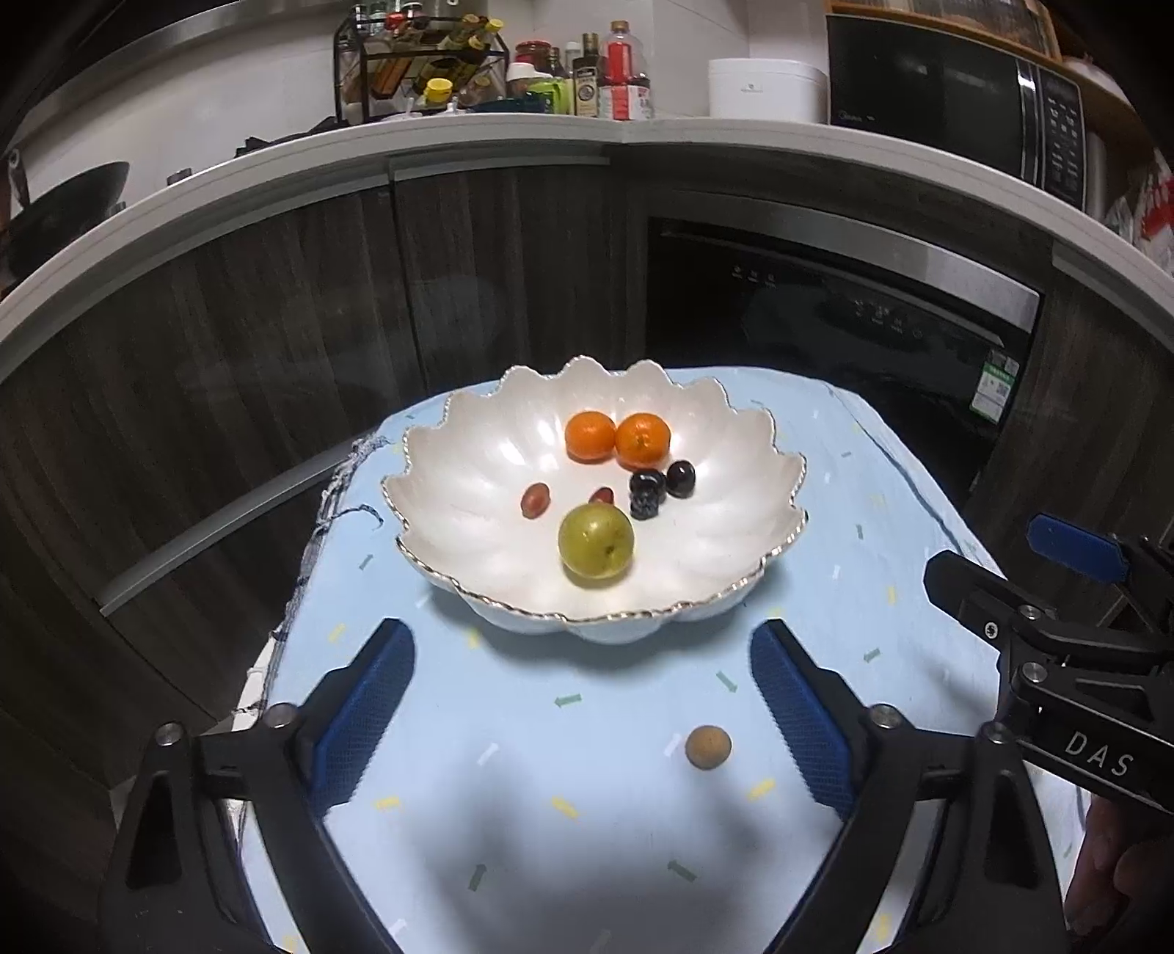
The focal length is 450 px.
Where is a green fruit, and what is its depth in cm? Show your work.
Pixel: (596, 541)
Edge pixels: (596, 502), (596, 580)
Span in pixels = 580 - 502 = 78 px
True span ≈ 4.8 cm
Depth = focal length * true span / span in pixels = 450 * 4.8 / 78 = 27.7 cm
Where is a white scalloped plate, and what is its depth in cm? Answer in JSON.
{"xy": [467, 534], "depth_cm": 31.8}
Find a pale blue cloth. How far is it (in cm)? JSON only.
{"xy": [564, 809], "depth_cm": 18.4}
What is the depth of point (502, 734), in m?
0.218
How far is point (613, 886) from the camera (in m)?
0.151
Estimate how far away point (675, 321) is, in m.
0.707
